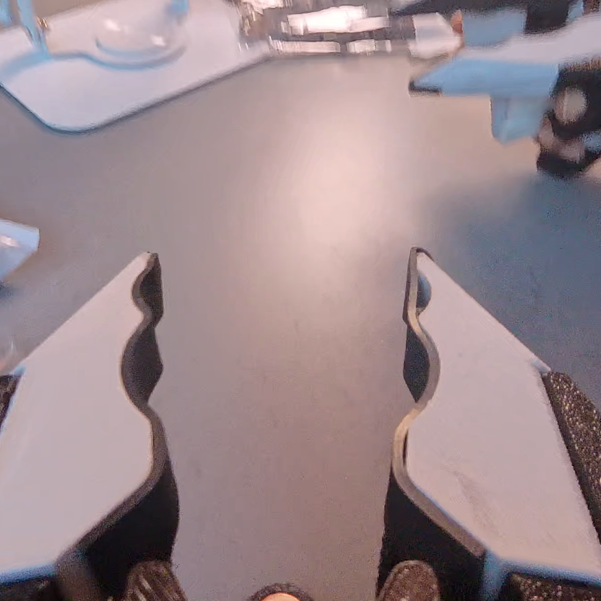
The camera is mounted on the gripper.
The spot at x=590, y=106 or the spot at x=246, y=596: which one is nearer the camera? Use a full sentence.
Of the spot at x=590, y=106 and the spot at x=246, y=596, the camera is closer to the spot at x=246, y=596.

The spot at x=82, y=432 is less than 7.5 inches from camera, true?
yes

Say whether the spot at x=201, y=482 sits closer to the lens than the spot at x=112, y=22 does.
yes

